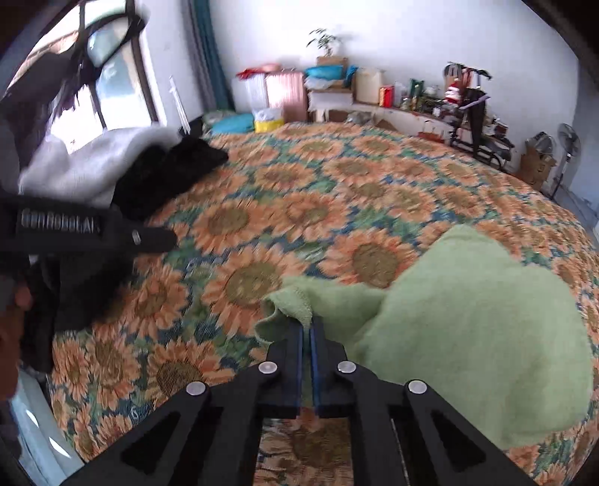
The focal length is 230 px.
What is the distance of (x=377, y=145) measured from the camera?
31.4 cm

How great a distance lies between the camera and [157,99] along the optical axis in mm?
1470

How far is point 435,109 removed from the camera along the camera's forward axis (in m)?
1.390

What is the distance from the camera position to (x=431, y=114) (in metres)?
1.445

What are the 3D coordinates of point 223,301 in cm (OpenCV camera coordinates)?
(-5.7, 2.9, 16.6)

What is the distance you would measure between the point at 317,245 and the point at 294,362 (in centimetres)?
12.2

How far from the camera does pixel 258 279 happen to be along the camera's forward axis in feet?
0.578

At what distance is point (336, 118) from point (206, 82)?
1.519 m

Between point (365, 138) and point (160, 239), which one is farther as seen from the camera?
point (365, 138)

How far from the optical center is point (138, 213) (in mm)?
235

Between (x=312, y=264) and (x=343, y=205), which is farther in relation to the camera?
(x=343, y=205)

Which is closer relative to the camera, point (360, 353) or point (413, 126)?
point (360, 353)

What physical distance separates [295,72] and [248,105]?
2.360 feet

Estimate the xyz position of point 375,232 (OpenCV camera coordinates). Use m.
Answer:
(0.067, -0.028, 0.198)

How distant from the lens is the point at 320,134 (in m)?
0.347

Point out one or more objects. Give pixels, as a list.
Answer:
- green garment (468, 318)

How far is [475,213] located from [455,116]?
1.679 m

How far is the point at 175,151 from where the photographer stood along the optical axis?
9.67 inches
